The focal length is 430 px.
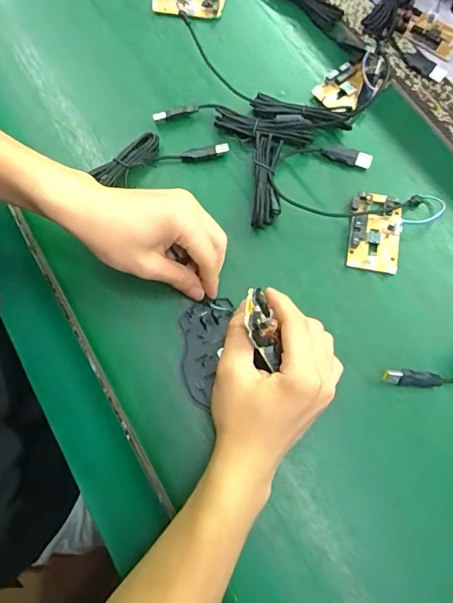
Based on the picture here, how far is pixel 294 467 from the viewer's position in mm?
355

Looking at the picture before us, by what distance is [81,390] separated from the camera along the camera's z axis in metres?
0.366

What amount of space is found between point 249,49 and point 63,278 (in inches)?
12.80

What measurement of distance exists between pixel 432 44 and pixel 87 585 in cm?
94.2

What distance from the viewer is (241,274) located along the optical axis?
404 millimetres

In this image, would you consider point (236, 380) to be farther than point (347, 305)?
No

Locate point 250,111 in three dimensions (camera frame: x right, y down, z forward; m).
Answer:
(0.025, -0.194, 0.442)

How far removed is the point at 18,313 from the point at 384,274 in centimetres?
33.6

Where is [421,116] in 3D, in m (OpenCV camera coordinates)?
(0.204, -0.193, 0.456)

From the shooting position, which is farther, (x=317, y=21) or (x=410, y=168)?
(x=317, y=21)

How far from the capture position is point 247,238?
1.364 feet

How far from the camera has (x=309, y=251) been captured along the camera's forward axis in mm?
412

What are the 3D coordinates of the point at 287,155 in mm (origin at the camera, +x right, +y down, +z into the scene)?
(61, -148, 440)

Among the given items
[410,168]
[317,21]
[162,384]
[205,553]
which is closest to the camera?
[205,553]

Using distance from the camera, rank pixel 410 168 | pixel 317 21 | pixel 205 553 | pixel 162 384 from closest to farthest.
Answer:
pixel 205 553 → pixel 162 384 → pixel 410 168 → pixel 317 21

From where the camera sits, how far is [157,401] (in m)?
0.370

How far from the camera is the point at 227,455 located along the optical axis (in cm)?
30.7

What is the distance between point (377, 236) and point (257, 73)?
0.226 m

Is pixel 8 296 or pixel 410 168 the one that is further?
pixel 410 168

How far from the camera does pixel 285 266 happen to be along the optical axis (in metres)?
0.410

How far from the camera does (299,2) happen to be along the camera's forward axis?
19.41 inches

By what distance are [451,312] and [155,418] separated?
0.911 ft

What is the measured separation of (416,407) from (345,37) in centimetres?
39.7
